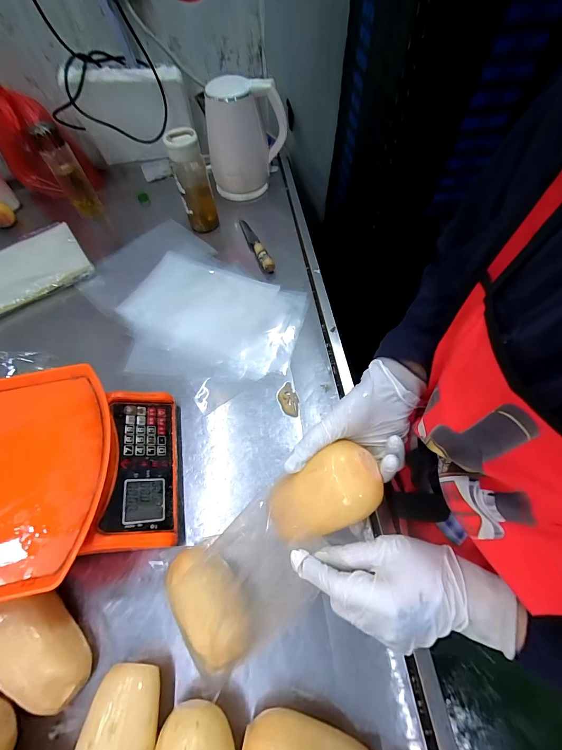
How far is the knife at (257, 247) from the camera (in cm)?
75.2
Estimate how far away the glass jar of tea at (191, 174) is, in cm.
72.7
